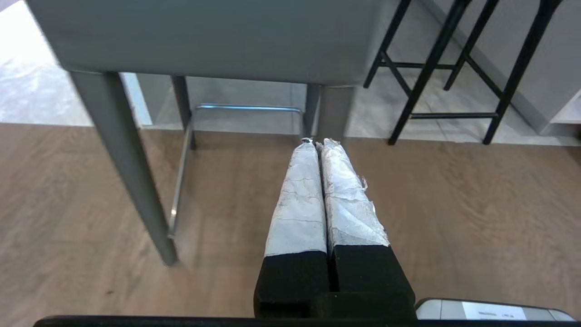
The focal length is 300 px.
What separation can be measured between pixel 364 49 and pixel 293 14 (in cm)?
9.2

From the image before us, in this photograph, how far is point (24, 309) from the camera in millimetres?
650

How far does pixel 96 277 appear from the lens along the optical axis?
705mm

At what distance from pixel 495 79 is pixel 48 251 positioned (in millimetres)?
1855

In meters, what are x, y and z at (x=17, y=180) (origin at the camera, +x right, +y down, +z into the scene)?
(-0.810, 0.040, 0.865)

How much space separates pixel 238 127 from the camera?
1.092 metres

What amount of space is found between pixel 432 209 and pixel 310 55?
756mm

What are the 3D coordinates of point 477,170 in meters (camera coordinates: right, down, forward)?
(0.670, 0.010, 1.043)

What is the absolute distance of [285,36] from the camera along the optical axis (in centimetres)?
32.7

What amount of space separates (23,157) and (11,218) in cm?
23.3

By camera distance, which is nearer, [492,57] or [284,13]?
[284,13]

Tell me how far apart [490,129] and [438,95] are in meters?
0.319

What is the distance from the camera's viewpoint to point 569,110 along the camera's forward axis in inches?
43.83

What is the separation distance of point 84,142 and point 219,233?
0.586 metres

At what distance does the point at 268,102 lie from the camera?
1.203 m

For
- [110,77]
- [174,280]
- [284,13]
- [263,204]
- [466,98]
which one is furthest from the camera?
[466,98]

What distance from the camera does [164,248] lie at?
67.5 centimetres

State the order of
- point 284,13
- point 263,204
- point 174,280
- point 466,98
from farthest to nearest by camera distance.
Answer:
point 466,98 → point 263,204 → point 174,280 → point 284,13

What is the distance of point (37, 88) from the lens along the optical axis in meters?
1.148

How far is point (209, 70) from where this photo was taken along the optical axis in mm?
360

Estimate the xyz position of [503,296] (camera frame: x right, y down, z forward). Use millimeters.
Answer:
(551, 335, 752)

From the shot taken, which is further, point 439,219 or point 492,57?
point 492,57
